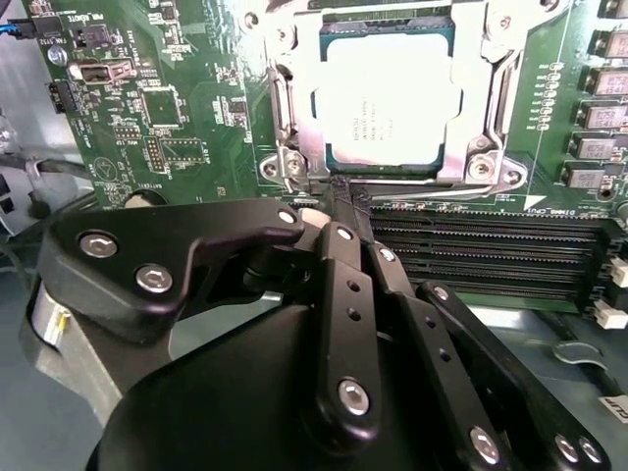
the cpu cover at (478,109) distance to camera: 12.9 cm
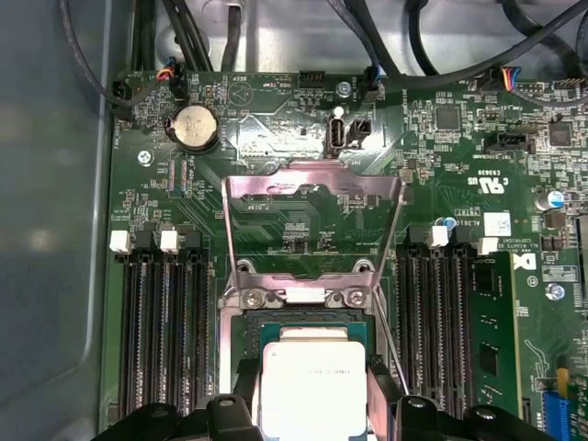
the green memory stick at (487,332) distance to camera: 15.3 cm
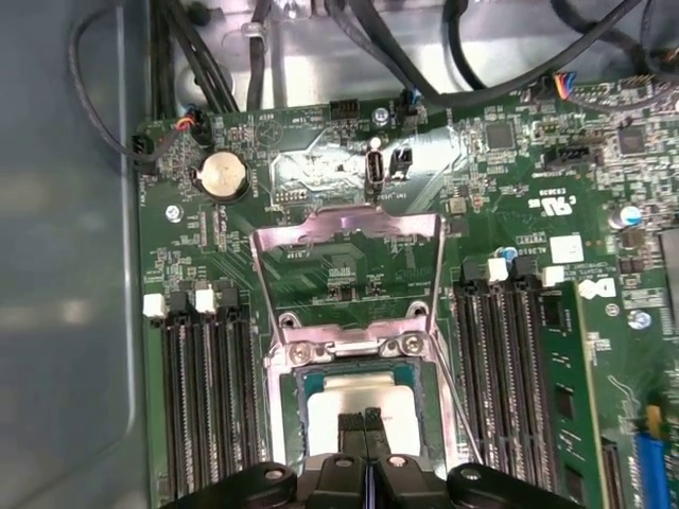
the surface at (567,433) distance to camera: 15.7 cm
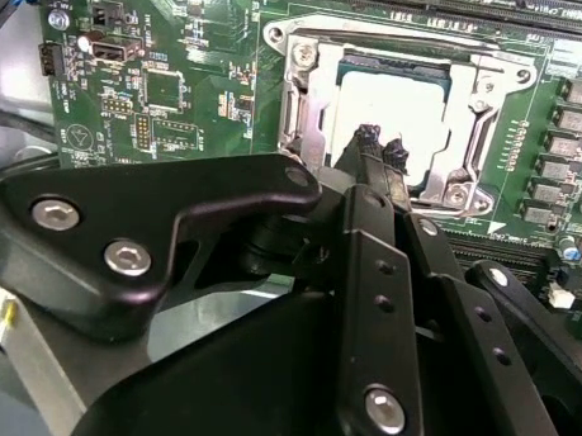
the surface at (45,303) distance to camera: 7.2 cm
